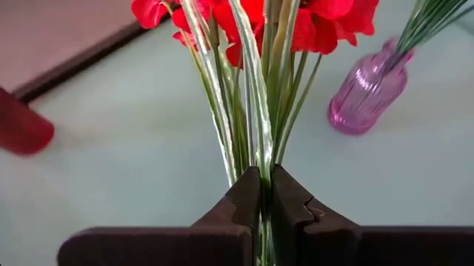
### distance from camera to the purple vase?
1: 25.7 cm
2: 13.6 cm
1

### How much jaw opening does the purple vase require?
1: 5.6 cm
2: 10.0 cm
1

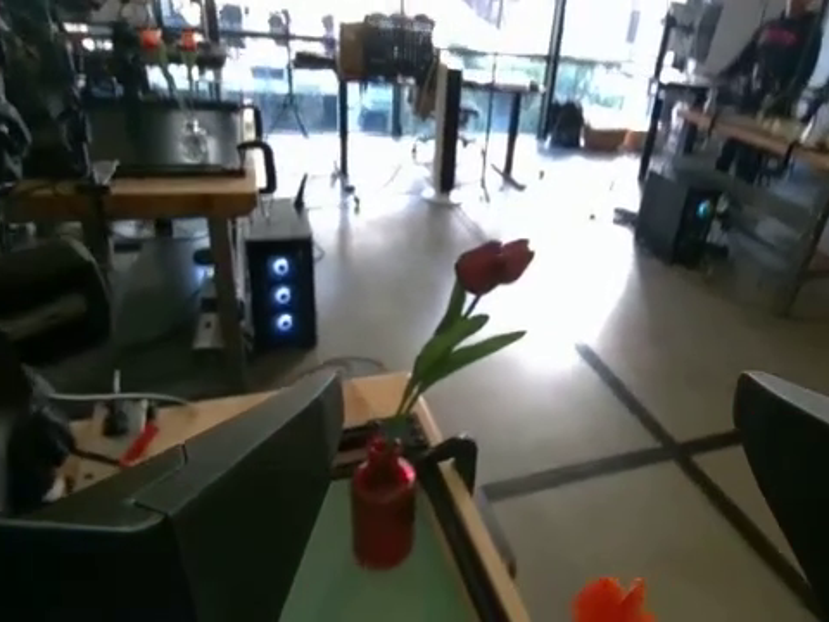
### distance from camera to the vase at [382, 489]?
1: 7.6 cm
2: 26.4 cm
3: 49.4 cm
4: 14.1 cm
3

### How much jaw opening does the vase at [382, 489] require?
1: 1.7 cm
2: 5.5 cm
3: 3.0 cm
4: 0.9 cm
2

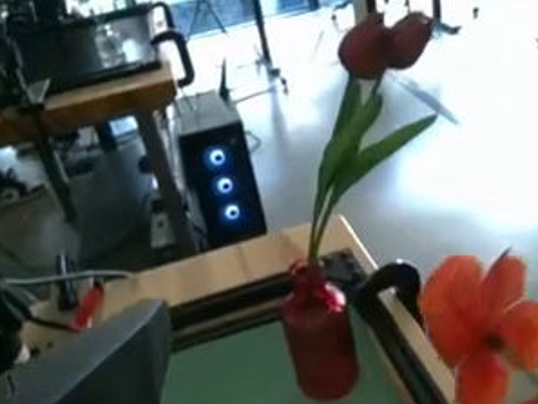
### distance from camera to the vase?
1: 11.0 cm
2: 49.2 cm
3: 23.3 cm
2

